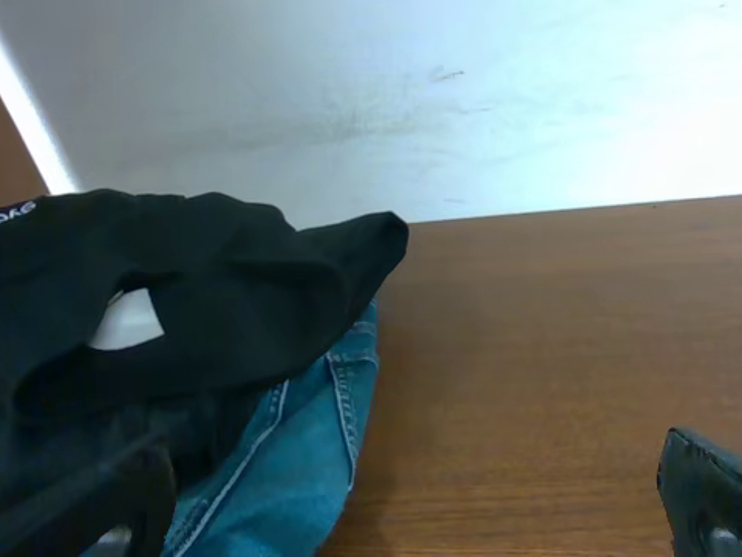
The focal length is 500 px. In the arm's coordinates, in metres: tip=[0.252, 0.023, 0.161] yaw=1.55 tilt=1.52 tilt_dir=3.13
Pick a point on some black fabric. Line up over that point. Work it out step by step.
Black fabric: pixel (156, 310)
Going straight down, the gripper lands: below the picture
Gap right in the picture ~ -0.127 m
Gap up in the picture ~ 0.127 m
Picture right, in the arm's axes = (cos(yaw), sin(yaw)) = (cos(1.55), sin(1.55)) = (0.021, 1.000)
Picture up, in the arm's axes = (-sin(yaw), cos(yaw)) = (-1.000, 0.021)
Move = gap right * picture right + gap up * picture up = -0.127 * (0.021, 1.000) + 0.127 * (-1.000, 0.021) = (-0.130, -0.124) m
Target = tip + move = (0.252, 0.023) + (-0.130, -0.124) = (0.122, -0.101) m
Length of the move = sqrt((-0.130)**2 + (-0.124)**2) = 0.180 m
Already lined up (within 0.02 m)? 0.180 >= 0.02, so no
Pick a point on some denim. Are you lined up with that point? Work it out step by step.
Denim: pixel (296, 449)
Going straight down, the gripper lands: below the picture
Gap right in the picture ~ -0.088 m
Gap up in the picture ~ 0.132 m
Picture right, in the arm's axes = (cos(yaw), sin(yaw)) = (cos(1.55), sin(1.55)) = (0.021, 1.000)
Picture up, in the arm's axes = (-sin(yaw), cos(yaw)) = (-1.000, 0.021)
Move = gap right * picture right + gap up * picture up = -0.088 * (0.021, 1.000) + 0.132 * (-1.000, 0.021) = (-0.134, -0.085) m
Target = tip + move = (0.252, 0.023) + (-0.134, -0.085) = (0.118, -0.062) m
Length of the move = sqrt((-0.134)**2 + (-0.085)**2) = 0.159 m
Lined up (within 0.02 m)? 0.159 >= 0.02, so no
